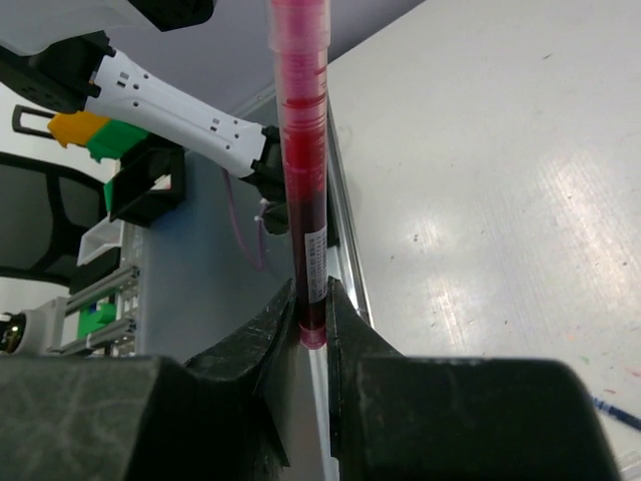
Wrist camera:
depth check: the spot at pixel (x=125, y=165) beyond the spot at pixel (x=94, y=454)? Format: JSON
=> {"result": true}
At what distance from the camera does the spot at pixel (x=394, y=184) appear? (Unit: millimetres) Format: JSON
=> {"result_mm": 563}
Depth comparison between the spot at pixel (x=598, y=134) and the spot at pixel (x=369, y=295): which is farther? Format: JSON
=> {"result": "spot at pixel (x=369, y=295)"}
ok so the spot at pixel (x=74, y=236) and the spot at pixel (x=515, y=199), which one is further away from the camera in this shot
Format: JSON
=> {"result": "spot at pixel (x=74, y=236)"}
Report the point-to-point distance between the spot at pixel (x=94, y=454) and the spot at pixel (x=125, y=165). (Unit: millimetres) Format: JSON
=> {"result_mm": 970}
What is the direct line distance between the spot at pixel (x=369, y=295) and the spot at pixel (x=598, y=134)? (Unit: millimetres) Format: JSON
=> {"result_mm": 326}
